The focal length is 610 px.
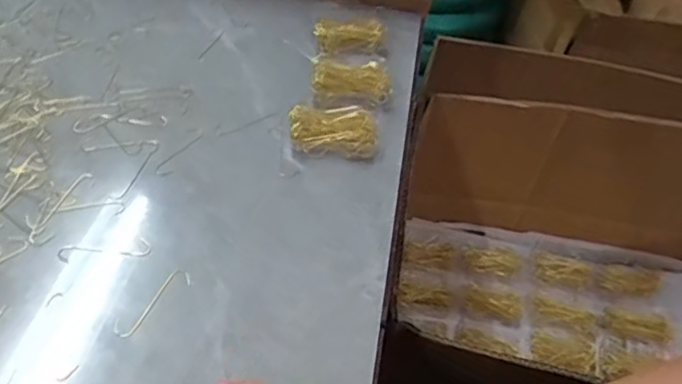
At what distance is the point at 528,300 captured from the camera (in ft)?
2.66

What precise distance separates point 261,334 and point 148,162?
0.18 meters

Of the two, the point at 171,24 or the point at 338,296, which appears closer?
the point at 338,296

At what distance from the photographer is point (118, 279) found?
391mm

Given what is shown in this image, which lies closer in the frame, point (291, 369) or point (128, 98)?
point (291, 369)

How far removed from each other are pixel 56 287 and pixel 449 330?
51.5 centimetres

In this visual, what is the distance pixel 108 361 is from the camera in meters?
0.35

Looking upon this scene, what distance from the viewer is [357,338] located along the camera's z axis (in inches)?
15.35

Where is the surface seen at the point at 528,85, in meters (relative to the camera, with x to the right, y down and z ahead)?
(0.385, -0.221, 1.334)

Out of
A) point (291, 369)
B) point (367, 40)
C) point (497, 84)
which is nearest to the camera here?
point (291, 369)

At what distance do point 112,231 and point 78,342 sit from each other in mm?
91

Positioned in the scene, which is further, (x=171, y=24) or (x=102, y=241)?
(x=171, y=24)

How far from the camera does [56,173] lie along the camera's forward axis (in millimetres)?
455

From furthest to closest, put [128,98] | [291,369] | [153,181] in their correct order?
[128,98] → [153,181] → [291,369]

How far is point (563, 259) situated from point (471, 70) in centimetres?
57.0

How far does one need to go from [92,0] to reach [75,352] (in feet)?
1.44

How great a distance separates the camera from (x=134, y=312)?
379mm

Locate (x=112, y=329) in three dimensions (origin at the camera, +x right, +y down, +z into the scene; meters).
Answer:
(-0.142, 0.086, 0.365)

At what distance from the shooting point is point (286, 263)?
0.42 m

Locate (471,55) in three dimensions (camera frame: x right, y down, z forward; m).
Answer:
(0.258, -0.276, 1.279)

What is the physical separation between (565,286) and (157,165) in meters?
0.59

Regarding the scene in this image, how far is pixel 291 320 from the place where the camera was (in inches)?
15.44

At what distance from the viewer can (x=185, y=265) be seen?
0.41 meters
